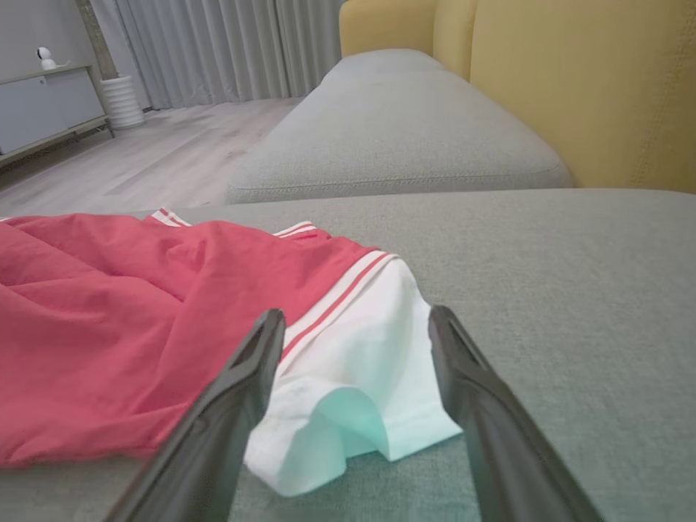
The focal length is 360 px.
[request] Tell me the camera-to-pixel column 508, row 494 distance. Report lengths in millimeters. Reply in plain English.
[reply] I'd say 57mm.
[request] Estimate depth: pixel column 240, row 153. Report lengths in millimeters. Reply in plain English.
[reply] About 1988mm.
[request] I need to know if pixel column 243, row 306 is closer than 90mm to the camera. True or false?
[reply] False.
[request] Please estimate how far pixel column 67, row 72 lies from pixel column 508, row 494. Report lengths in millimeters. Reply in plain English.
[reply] Looks like 3128mm.
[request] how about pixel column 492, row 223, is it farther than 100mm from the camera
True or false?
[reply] True.
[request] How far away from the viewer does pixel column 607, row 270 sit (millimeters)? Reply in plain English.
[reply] Depth: 227mm.
